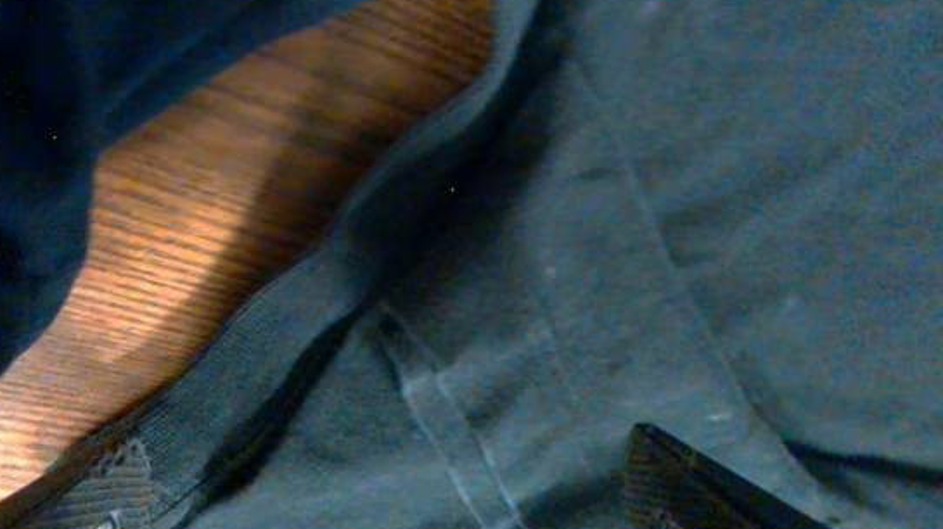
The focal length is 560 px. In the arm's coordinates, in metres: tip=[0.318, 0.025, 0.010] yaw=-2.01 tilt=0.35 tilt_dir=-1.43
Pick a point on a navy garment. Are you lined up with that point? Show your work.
Navy garment: at (18, 49)
Spot straight below the gripper: (357, 398)
Gap right in the picture ≈ -0.041 m
Gap up in the picture ≈ 0.063 m
Picture right, in the arm's axes = (cos(yaw), sin(yaw)) = (cos(-2.01), sin(-2.01)) = (-0.425, -0.905)
Picture up, in the arm's axes = (-sin(yaw), cos(yaw)) = (0.905, -0.425)
Move = gap right * picture right + gap up * picture up = -0.041 * (-0.425, -0.905) + 0.063 * (0.905, -0.425) = (0.074, 0.010) m
Goal = tip + move = (0.318, 0.025) + (0.074, 0.010) = (0.392, 0.035) m
Distance to move = sqrt(0.074^2 + 0.010^2) = 0.075 m
Lined up (within 0.02 m)? 0.075 >= 0.02, so no
